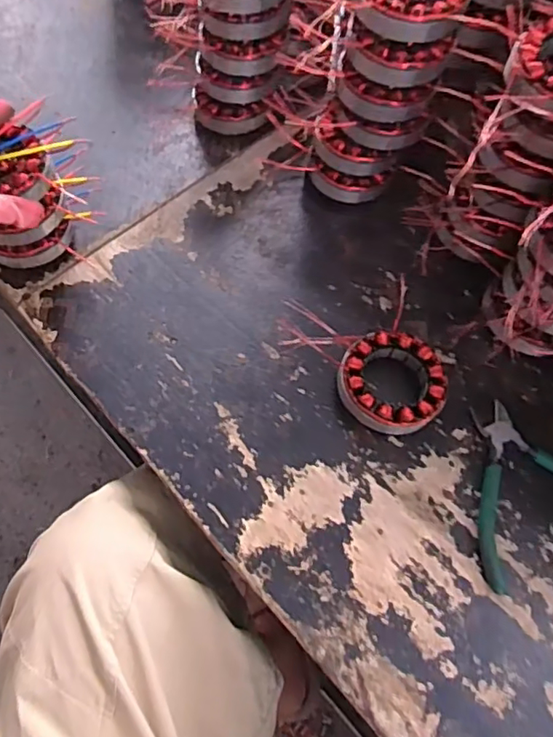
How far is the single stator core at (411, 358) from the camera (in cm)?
48.9
